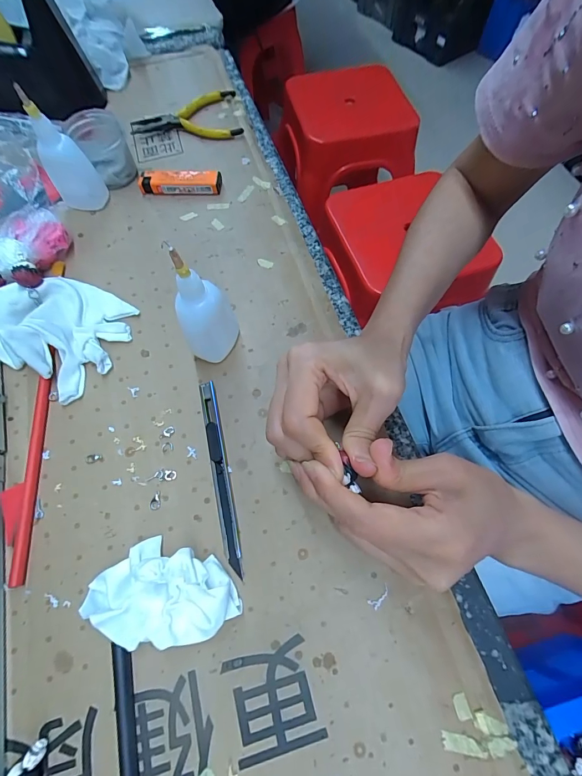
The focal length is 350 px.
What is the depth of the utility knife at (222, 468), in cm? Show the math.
Edges: (206, 382), (236, 575)
Actual size across the line of sight ≈ 13.5 cm
Apparent size = sqrt((236 - 206)^2 + (575 - 382)^2) = 195 px
Distance = focal length * actual size / apparent size = 350 * 13.5 / 195 = 24.2 cm
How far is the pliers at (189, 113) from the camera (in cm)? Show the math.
Edges: (130, 123), (243, 133)
Actual size across the line of sight ≈ 12.5 cm
Apparent size = sqrt((243 - 130)^2 + (133 - 123)^2) = 113 px
Distance = focal length * actual size / apparent size = 350 * 12.5 / 113 = 38.7 cm
